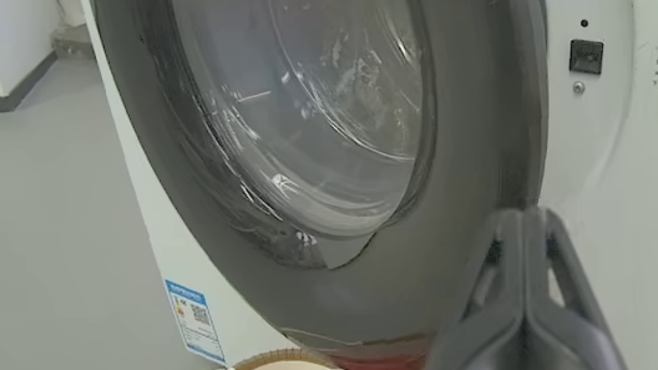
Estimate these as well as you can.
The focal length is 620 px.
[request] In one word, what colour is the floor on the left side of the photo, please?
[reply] Grey
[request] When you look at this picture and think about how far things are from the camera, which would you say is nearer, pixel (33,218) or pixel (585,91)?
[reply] pixel (585,91)
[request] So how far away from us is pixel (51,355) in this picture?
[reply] 96.6cm
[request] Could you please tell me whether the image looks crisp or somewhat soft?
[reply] Somewhat soft
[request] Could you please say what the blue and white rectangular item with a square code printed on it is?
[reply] A label sticker
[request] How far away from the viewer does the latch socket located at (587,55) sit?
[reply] 38.3cm
